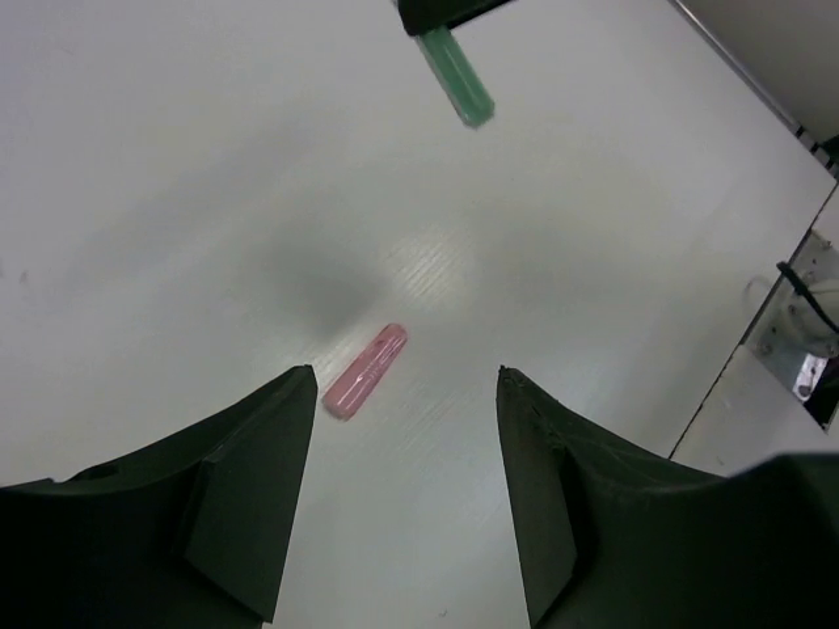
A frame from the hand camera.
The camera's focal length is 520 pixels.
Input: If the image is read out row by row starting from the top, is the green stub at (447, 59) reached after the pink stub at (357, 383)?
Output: no
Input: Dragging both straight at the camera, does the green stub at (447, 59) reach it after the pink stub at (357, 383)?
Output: no
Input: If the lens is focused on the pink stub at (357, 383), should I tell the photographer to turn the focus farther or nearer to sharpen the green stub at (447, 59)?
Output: nearer
